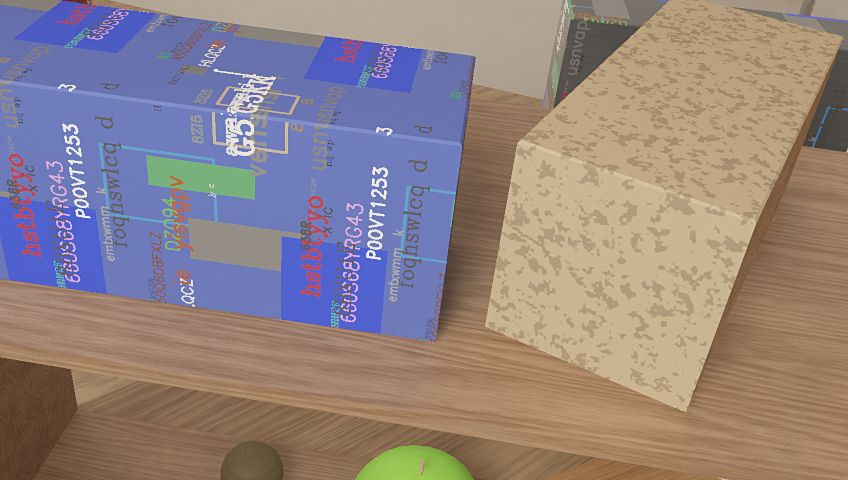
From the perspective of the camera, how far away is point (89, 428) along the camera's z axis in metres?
0.621

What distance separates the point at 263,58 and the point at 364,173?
0.058 metres

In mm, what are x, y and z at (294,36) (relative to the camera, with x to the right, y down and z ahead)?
(-45, -70, 309)

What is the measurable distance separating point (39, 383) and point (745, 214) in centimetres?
47.3

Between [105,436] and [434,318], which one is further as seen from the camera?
[105,436]

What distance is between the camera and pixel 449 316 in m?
0.314

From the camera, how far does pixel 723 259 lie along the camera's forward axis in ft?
0.831

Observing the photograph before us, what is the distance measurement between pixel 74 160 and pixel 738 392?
0.225 meters

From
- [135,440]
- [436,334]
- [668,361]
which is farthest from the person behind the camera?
[135,440]

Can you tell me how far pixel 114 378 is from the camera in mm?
1735

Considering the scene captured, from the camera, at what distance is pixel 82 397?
5.536 feet

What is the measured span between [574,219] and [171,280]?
134 mm

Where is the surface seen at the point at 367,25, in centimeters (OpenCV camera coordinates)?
(-18.8, -71.4, 299.4)

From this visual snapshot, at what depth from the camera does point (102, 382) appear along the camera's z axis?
1.724 meters

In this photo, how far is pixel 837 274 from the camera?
1.177 ft

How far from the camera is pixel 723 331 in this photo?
32.2cm

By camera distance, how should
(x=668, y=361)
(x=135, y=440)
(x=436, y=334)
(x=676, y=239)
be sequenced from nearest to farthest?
(x=676, y=239) → (x=668, y=361) → (x=436, y=334) → (x=135, y=440)

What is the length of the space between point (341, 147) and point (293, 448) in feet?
1.329

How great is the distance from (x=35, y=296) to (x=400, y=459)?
276 mm

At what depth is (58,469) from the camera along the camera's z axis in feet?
1.936

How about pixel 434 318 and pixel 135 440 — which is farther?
pixel 135 440

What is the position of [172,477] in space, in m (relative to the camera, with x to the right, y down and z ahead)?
(-0.166, 0.157, 0.594)
